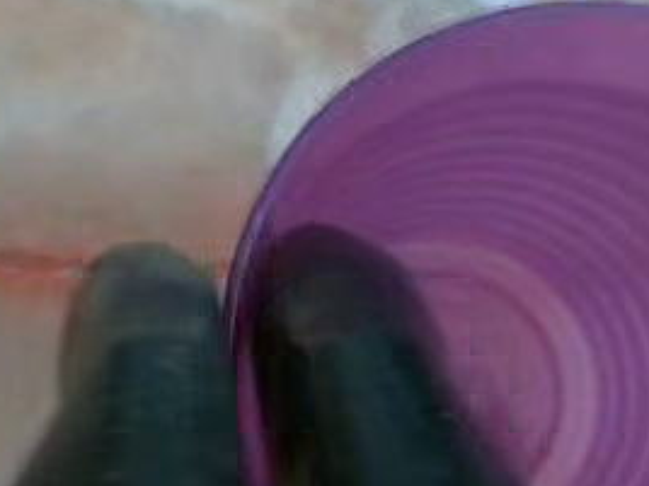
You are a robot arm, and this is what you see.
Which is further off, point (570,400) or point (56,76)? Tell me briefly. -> Point (56,76) is deeper.
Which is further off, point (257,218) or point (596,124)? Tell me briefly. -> Point (596,124) is deeper.
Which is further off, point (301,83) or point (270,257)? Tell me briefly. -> Point (301,83) is deeper.
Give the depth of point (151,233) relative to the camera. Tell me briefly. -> Roughly 19.0 centimetres.
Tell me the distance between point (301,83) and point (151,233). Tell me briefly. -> approx 5.1 centimetres
